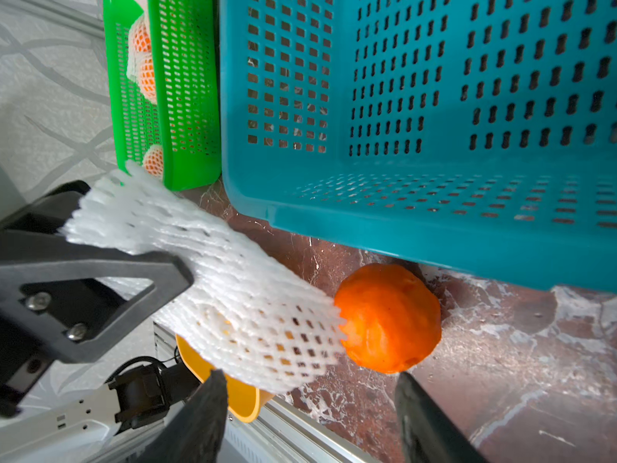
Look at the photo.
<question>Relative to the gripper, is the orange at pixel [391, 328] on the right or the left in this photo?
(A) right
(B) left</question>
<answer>A</answer>
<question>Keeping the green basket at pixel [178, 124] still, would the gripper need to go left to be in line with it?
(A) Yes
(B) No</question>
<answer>A</answer>
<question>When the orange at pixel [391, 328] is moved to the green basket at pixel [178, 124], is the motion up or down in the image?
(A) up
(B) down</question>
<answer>A</answer>
